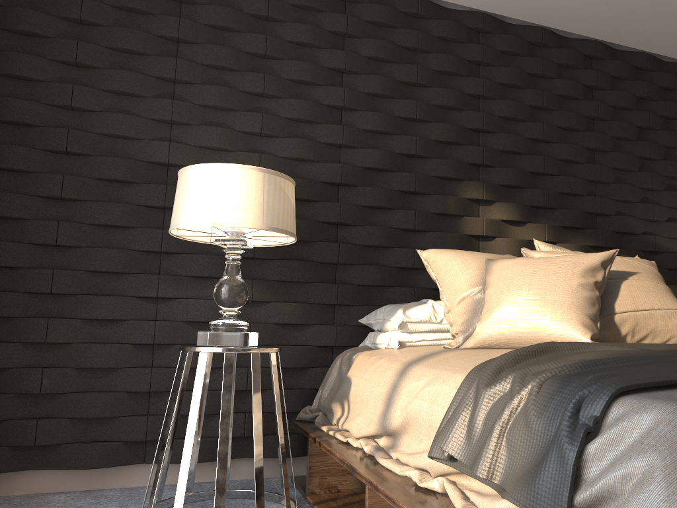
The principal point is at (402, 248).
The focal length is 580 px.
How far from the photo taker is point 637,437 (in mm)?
950

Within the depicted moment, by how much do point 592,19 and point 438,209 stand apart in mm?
1493

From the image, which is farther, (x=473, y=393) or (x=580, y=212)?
(x=580, y=212)

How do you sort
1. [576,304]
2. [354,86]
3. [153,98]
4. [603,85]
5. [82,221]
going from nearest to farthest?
[576,304], [82,221], [153,98], [354,86], [603,85]

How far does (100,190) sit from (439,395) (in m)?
1.78

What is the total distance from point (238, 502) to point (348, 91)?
1.95 meters

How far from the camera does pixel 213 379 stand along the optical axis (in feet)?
8.45

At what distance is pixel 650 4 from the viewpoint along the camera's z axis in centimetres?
323

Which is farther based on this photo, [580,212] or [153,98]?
[580,212]

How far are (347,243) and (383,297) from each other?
1.07 feet

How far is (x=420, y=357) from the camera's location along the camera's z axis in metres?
2.06

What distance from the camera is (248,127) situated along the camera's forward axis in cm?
275

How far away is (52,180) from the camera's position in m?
2.42

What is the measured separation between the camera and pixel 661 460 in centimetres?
86

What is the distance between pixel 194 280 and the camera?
260cm

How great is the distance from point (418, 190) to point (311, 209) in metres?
0.57

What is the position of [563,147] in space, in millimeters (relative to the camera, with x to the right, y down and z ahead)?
(949, -590, 3422)

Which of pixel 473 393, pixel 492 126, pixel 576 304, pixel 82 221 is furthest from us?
pixel 492 126

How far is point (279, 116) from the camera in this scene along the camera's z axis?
9.30 ft

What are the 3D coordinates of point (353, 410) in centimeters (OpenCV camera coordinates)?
(-19, 62, 224)

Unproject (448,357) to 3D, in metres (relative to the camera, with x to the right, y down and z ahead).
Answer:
(0.15, 0.36, 1.93)

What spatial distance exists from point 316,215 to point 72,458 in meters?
1.44

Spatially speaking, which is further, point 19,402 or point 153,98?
point 153,98
